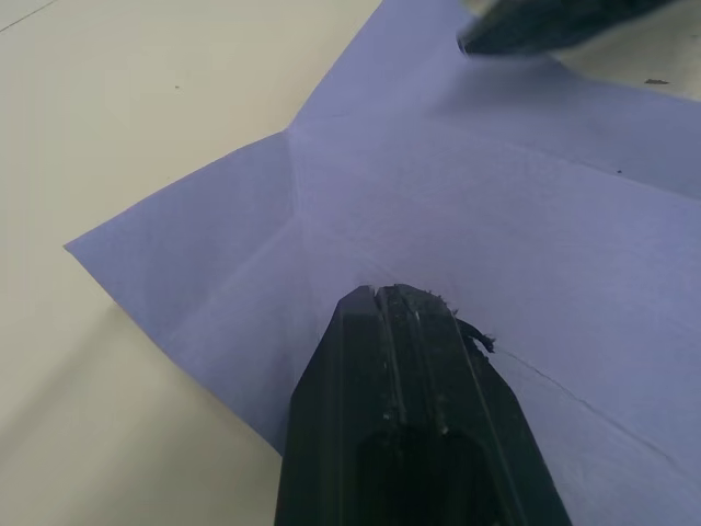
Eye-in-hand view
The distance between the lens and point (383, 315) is 7 centimetres.
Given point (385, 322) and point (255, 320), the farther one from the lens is point (255, 320).
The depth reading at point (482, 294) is 10 centimetres.
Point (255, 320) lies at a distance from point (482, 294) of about 5 centimetres.
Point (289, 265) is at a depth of 10 centimetres.
